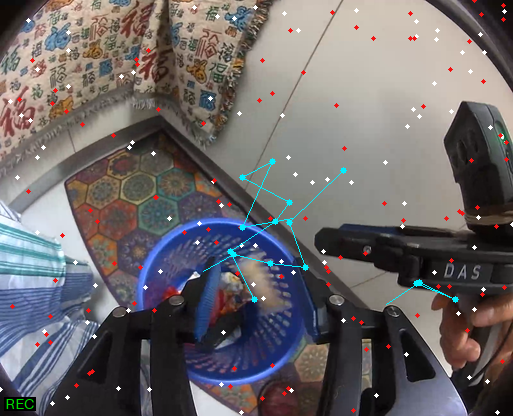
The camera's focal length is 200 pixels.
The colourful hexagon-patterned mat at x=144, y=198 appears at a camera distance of 53.7 cm.
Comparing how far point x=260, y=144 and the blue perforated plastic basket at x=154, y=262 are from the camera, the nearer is the blue perforated plastic basket at x=154, y=262.
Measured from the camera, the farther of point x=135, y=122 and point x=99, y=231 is point x=135, y=122.
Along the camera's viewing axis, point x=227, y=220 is 31.0 cm out.
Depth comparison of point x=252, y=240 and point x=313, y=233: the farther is point x=313, y=233.
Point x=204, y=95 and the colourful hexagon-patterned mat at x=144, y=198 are 34.8 cm apart.
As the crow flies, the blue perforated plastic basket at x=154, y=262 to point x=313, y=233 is 37.1 cm.
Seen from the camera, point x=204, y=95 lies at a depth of 38.3 cm.
